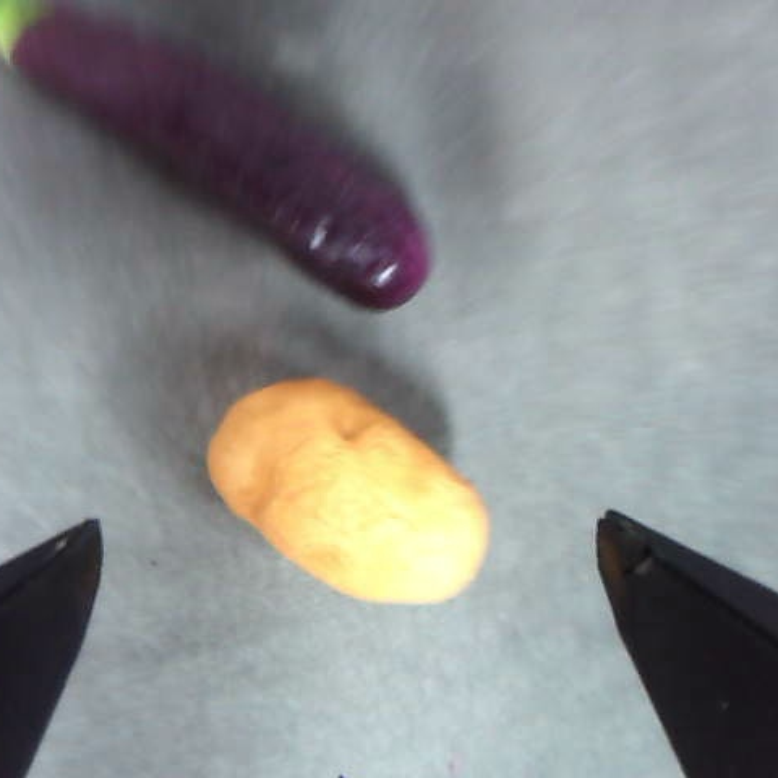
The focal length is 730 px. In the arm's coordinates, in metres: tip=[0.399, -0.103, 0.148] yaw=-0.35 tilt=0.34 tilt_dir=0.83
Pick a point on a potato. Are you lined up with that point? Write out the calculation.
Potato: at (350, 491)
Where the gripper would land: (316, 471)
Error right in the image ~ 0.010 m
Error up in the image ~ -0.006 m
Image right, in the arm's axes = (cos(yaw), sin(yaw)) = (cos(-0.35), sin(-0.35)) = (0.939, -0.343)
Image up, in the arm's axes = (-sin(yaw), cos(yaw)) = (0.343, 0.939)
Move = error right * image right + error up * image up = 0.010 * (0.939, -0.343) + (-0.006) * (0.343, 0.939) = (0.007, -0.009) m
Target = tip + move = (0.399, -0.103) + (0.007, -0.009) = (0.406, -0.112) m
Length of the move = sqrt(0.007**2 + (-0.009)**2) = 0.011 m
Lined up (within 0.02 m)? 0.011 < 0.02, so yes
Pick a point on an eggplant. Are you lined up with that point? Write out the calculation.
Eggplant: at (229, 145)
Where the gripper would land: (316, 471)
Error right in the image ~ -0.024 m
Error up in the image ~ 0.099 m
Image right, in the arm's axes = (cos(yaw), sin(yaw)) = (cos(-0.35), sin(-0.35)) = (0.939, -0.343)
Image up, in the arm's axes = (-sin(yaw), cos(yaw)) = (0.343, 0.939)
Move = error right * image right + error up * image up = -0.024 * (0.939, -0.343) + 0.099 * (0.343, 0.939) = (0.011, 0.101) m
Target = tip + move = (0.399, -0.103) + (0.011, 0.101) = (0.410, -0.002) m
Length of the move = sqrt(0.011**2 + 0.101**2) = 0.102 m
Lined up (within 0.02 m)? 0.102 >= 0.02, so no
